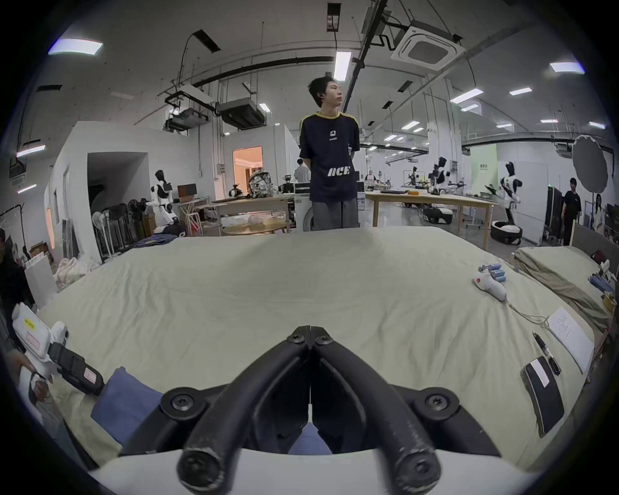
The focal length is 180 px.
The spot at pixel (291, 146) — depth? Answer in mm. 6718 mm.
At what distance from the camera does the spot at pixel (434, 317) appear? Answer in mm. The spot at pixel (434, 317) sits about 314 mm away.
What is the distance between the camera and the spot at pixel (365, 253)? Answer in mm. Maybe 672 mm.
whats closer to the camera the spot at pixel (186, 243) or the spot at pixel (430, 176) Should be the spot at pixel (186, 243).
